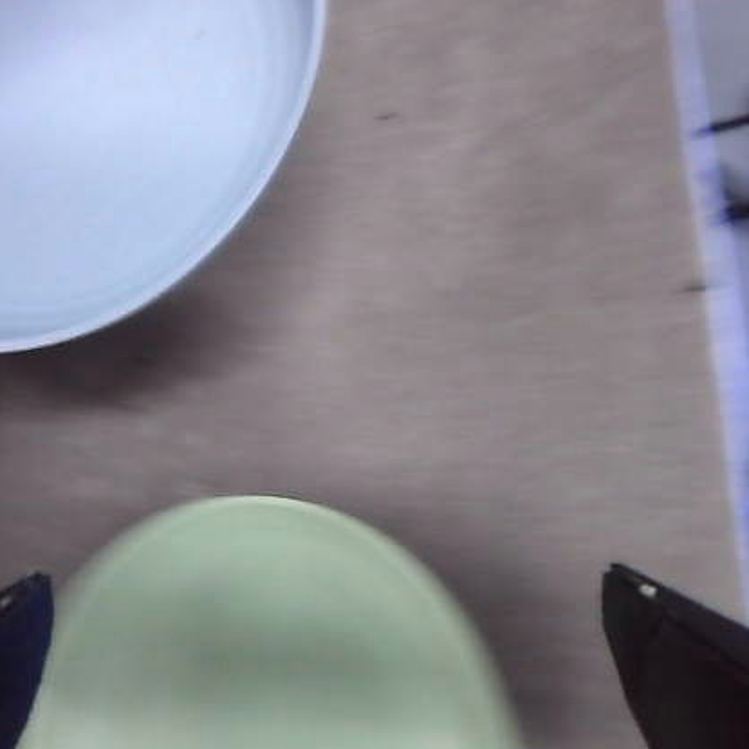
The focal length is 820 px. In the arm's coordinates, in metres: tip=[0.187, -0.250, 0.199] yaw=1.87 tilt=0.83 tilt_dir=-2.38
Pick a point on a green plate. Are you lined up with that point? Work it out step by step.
Green plate: at (271, 690)
Spot straight below the gripper: (578, 692)
Gap right in the picture ≈ -0.114 m
Gap up in the picture ≈ 0.004 m
Picture right, in the arm's axes = (cos(yaw), sin(yaw)) = (cos(1.87), sin(1.87)) = (-0.295, 0.956)
Picture up, in the arm's axes = (-sin(yaw), cos(yaw)) = (-0.956, -0.295)
Move = gap right × picture right + gap up × picture up = -0.114 × (-0.295, 0.956) + 0.004 × (-0.956, -0.295) = (0.030, -0.110) m
Goal = tip + move = (0.187, -0.250) + (0.030, -0.110) = (0.217, -0.360) m
Length of the move = √(0.030² + (-0.110)²) = 0.114 m
Lined up (within 0.02 m)? 0.114 ≥ 0.02, so no
